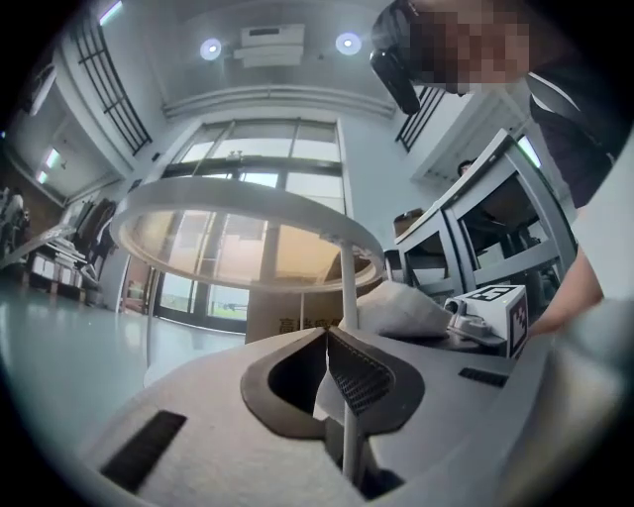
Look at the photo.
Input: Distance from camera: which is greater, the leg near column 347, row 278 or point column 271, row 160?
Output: Point column 271, row 160.
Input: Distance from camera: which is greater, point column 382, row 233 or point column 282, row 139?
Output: Point column 282, row 139.
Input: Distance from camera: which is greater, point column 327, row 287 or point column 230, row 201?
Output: Point column 327, row 287.
